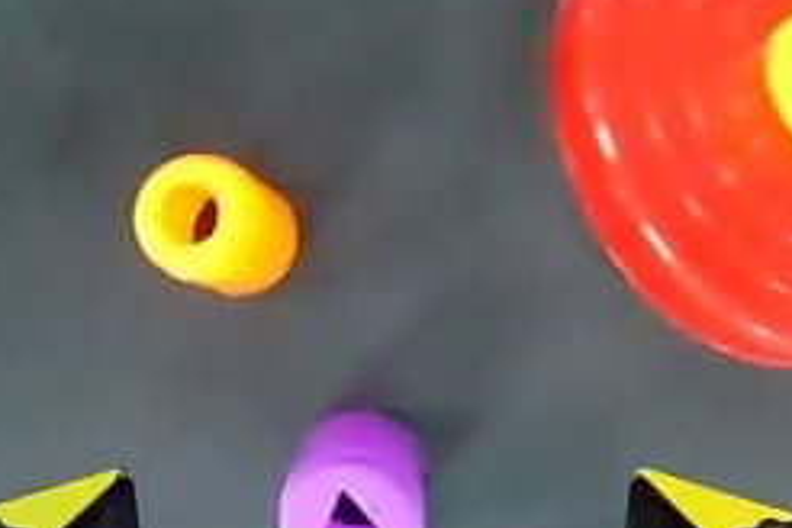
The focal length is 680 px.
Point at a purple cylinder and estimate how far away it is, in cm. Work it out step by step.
Location: (355, 484)
Endpoints: (281, 500), (423, 500)
Size in pixels = 423 - 281 = 142 px
Physical size ≈ 3.0 cm
Distance from the camera = focal length · physical size / size in pixels = 680 · 3.0 / 142 = 14.4 cm
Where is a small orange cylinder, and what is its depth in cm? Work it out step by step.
Location: (226, 252)
Endpoints: (189, 281), (243, 172)
Size in pixels = √((243 - 189)² + (281 - 172)²) = 122 px
Physical size ≈ 2.7 cm
Distance from the camera = focal length · physical size / size in pixels = 680 · 2.7 / 122 = 15.0 cm
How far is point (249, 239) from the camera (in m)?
0.15
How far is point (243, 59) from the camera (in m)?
0.20
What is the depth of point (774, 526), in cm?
7.5
